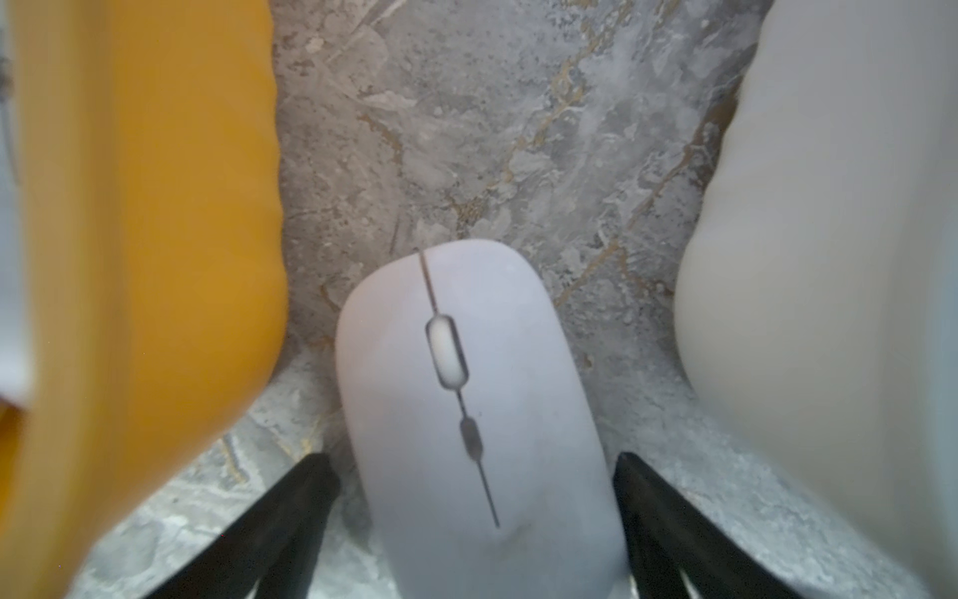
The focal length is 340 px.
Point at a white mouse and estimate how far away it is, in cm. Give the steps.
Location: (537, 520)
Edges: (358, 468), (586, 403)
Size in pixels = √((586 - 358)² + (468 - 403)²) = 237 px
Real size ≈ 5.6 cm
Distance = focal length · real size / size in pixels = 340 · 5.6 / 237 = 8.0 cm
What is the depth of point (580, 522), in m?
0.08
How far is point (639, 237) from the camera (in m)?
0.10
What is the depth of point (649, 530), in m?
0.08
